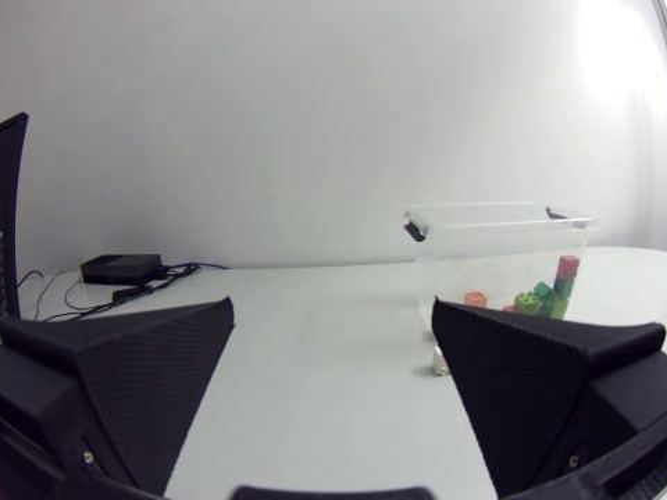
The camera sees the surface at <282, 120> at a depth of 28.9 inches.
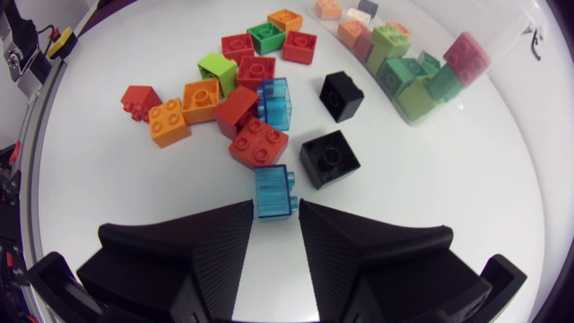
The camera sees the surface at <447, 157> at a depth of 6.5 inches.
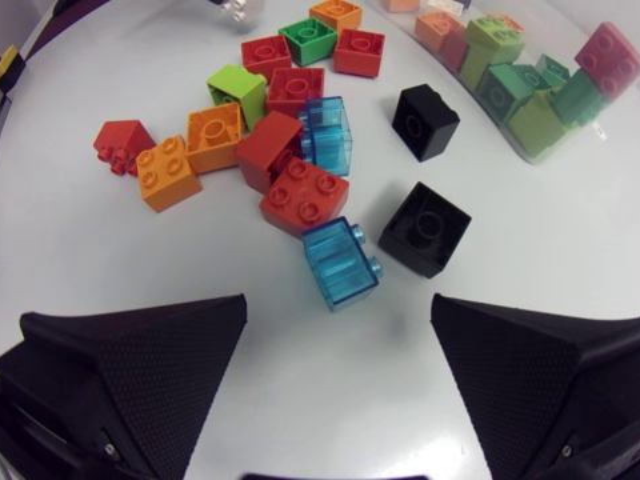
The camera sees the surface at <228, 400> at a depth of 4.9 inches.
